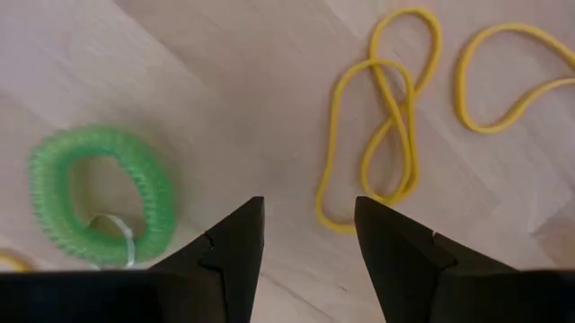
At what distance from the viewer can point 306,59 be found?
4.12 inches

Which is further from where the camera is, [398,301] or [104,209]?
[104,209]

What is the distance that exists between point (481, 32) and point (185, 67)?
4.33 inches

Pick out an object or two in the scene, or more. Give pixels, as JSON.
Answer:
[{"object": "green coil band", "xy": [99, 211]}, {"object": "looped yellow rubber band", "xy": [386, 135]}]

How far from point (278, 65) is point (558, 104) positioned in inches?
4.70

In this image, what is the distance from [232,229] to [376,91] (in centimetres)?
7.4

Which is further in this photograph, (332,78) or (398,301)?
(332,78)

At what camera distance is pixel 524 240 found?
0.459 ft

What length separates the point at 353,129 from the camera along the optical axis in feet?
0.373

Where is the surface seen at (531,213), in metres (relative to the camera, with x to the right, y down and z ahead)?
(0.115, 0.025, 0.136)

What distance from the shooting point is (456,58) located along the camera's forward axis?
4.40 inches

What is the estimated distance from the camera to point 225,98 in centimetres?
10.5

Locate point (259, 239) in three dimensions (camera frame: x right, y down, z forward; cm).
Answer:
(-0.9, 2.5, 9.3)

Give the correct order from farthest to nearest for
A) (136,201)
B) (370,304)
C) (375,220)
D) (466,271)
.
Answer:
(370,304) → (136,201) → (375,220) → (466,271)

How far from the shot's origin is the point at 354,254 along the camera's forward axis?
12.9cm

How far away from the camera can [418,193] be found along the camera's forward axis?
0.125 meters

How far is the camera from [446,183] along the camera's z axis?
4.95 inches

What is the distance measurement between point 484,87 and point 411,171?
0.144 feet
